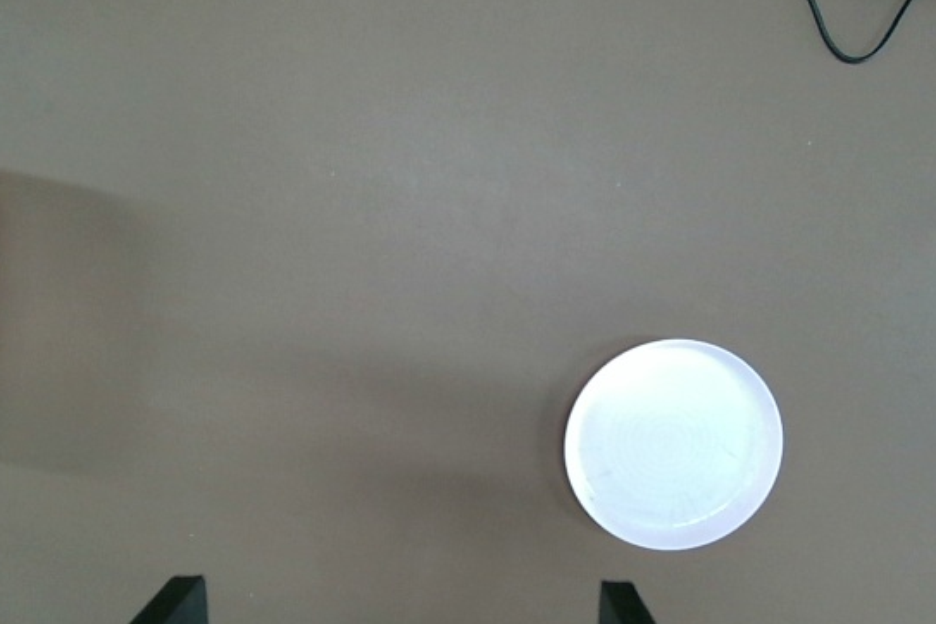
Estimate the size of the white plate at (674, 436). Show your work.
Real size: about 18.7 cm
Edges: (566, 444), (781, 444)
Size in the image = 781 - 566 = 215 px
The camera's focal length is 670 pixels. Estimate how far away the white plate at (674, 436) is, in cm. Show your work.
Distance = focal length * real size / size in the image = 670 * 18.7 / 215 = 58.3 cm
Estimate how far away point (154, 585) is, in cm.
62.2
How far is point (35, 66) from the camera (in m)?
0.564
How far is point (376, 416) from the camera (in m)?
0.595
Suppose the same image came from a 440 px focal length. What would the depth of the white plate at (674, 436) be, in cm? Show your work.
Distance = focal length * real size / size in the image = 440 * 18.7 / 215 = 38.3 cm
